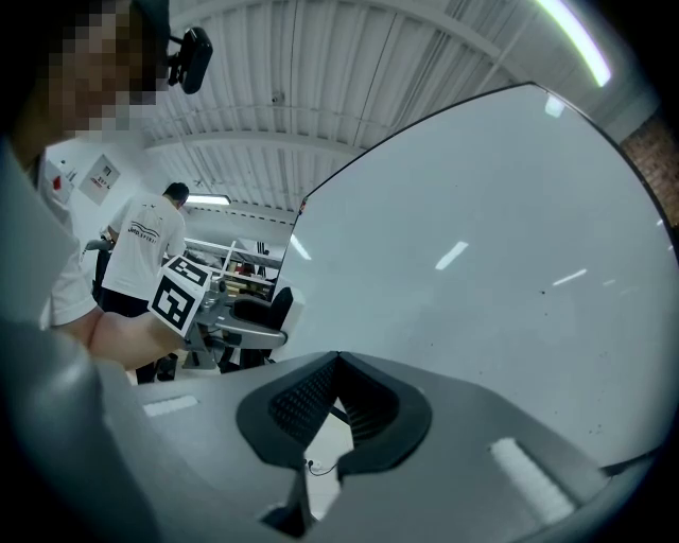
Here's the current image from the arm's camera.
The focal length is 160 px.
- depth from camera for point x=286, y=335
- 8.5 in
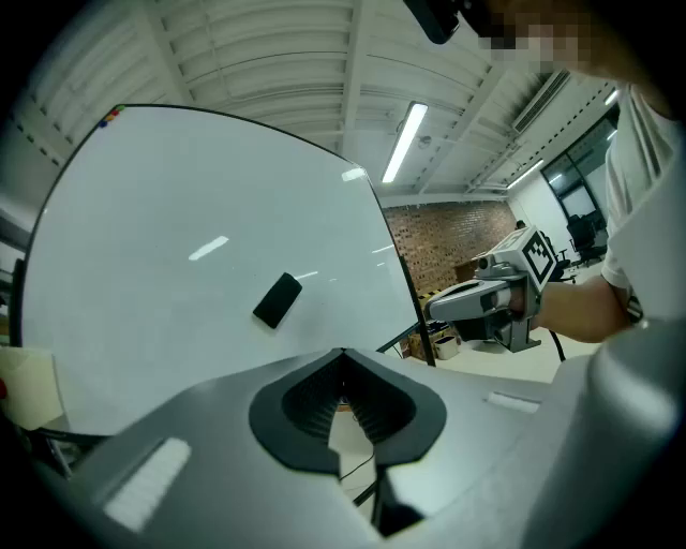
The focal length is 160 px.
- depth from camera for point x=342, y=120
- 70.5 in
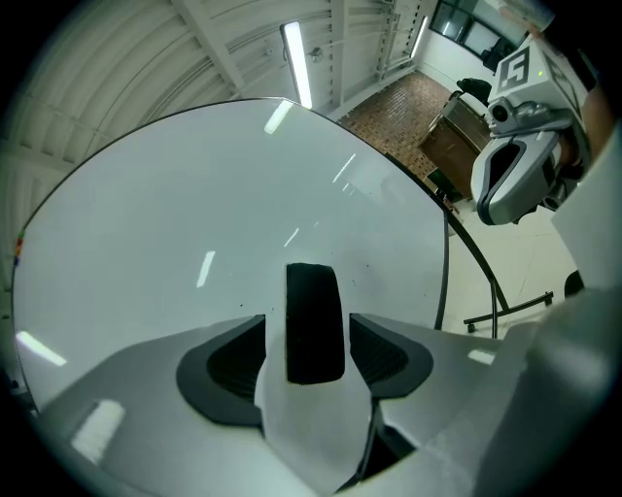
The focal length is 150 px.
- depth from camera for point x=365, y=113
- 88.9 in
